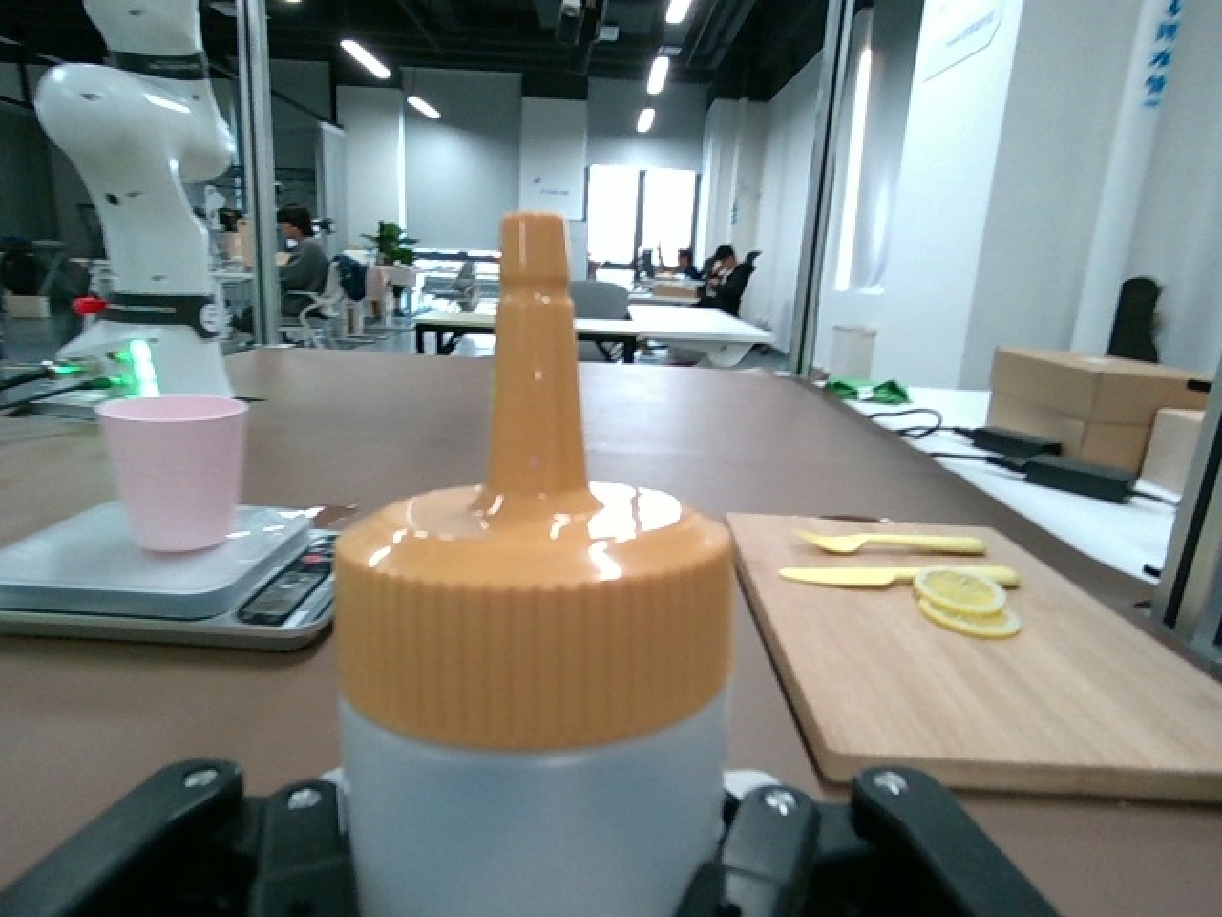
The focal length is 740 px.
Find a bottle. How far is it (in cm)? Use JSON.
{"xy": [531, 616], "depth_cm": 7.6}
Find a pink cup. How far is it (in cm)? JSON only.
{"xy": [176, 447], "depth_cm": 40.9}
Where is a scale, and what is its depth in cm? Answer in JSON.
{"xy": [79, 577], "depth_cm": 40.0}
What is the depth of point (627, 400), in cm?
124.4
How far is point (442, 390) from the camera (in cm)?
124.0
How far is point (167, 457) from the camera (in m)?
0.410
